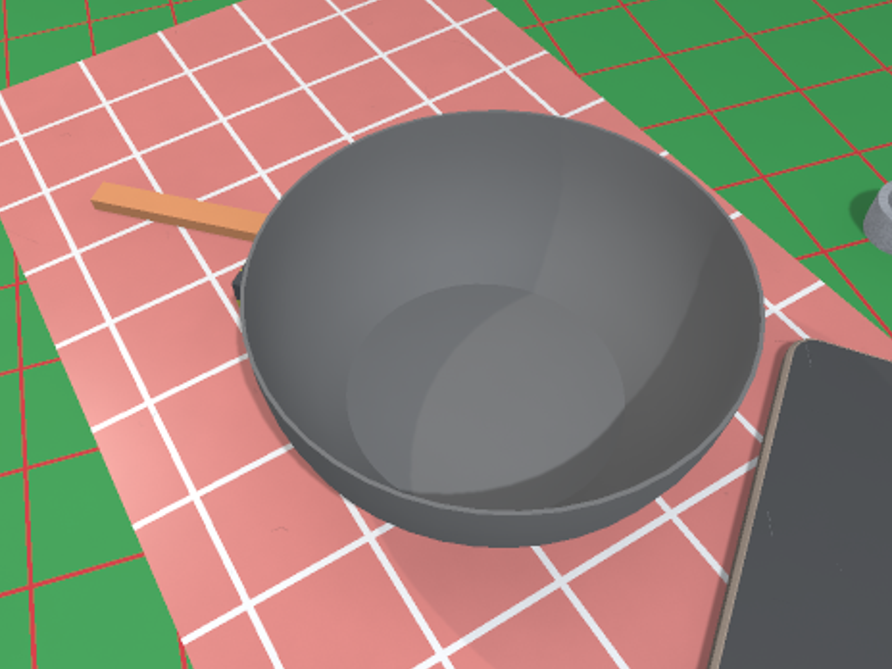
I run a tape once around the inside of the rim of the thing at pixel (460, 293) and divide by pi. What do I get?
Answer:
157 mm.
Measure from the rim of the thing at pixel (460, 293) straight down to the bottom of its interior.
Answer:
65 mm.
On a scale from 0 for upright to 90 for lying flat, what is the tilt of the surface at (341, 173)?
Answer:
3°.
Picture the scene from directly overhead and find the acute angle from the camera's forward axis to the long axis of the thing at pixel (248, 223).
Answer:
76°.
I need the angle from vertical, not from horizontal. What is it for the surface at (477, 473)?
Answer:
90°.
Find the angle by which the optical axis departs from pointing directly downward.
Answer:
36°.
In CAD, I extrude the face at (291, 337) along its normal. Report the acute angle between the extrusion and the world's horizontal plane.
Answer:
26°.
